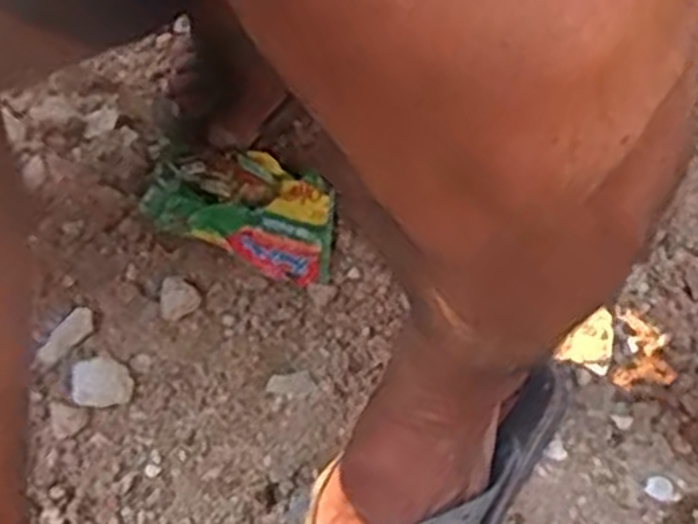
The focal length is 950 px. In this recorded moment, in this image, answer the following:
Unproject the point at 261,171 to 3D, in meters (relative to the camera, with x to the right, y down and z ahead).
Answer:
(-0.063, -0.065, 0.690)

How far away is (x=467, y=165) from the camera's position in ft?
0.59

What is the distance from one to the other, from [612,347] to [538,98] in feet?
1.62

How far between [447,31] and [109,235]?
0.58 m

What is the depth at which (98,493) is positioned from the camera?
0.62m

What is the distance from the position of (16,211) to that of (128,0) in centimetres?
40.9

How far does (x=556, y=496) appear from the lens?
0.56 m

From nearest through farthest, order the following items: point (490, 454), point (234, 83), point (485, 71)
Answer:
point (485, 71) → point (490, 454) → point (234, 83)

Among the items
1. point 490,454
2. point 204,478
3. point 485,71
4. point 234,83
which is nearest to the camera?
point 485,71

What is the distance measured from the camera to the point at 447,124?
0.564ft

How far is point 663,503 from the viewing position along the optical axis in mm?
566

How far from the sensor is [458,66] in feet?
0.53

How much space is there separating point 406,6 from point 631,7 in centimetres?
4.0

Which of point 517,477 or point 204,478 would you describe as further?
point 204,478

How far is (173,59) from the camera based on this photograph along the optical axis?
75.5 cm

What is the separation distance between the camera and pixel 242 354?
2.103 ft

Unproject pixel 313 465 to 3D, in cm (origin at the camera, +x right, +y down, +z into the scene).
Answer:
(-2.2, 12.6, 59.4)

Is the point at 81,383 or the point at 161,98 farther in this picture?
the point at 161,98

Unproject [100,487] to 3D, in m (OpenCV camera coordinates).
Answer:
(-0.160, 0.144, 0.618)

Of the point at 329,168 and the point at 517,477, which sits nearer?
the point at 517,477

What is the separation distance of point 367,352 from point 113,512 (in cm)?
19.0

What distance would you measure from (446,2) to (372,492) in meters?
0.40

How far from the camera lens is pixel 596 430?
1.964 feet
